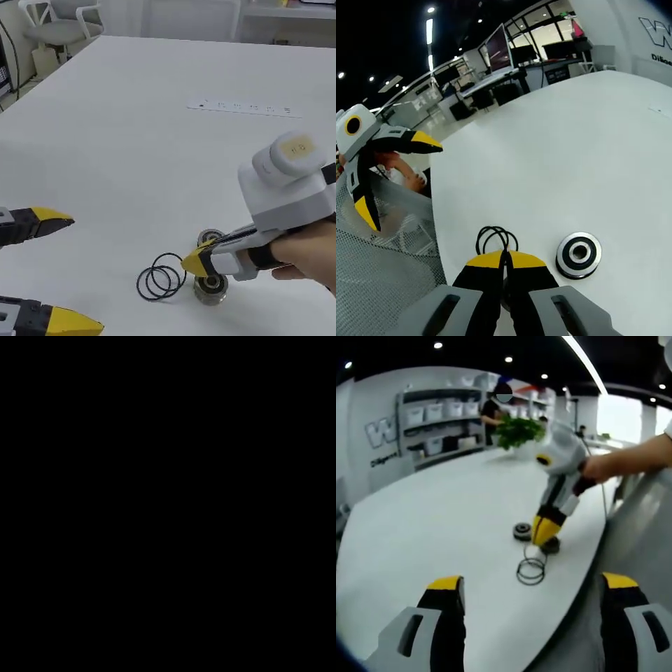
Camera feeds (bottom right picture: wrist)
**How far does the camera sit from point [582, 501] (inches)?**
16.0 inches.

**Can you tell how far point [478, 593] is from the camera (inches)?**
7.7 inches.

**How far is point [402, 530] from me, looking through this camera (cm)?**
35.8 centimetres.

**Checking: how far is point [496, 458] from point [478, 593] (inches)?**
37.0 inches.

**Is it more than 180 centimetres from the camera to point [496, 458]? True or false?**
False.

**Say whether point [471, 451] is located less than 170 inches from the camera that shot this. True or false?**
True.

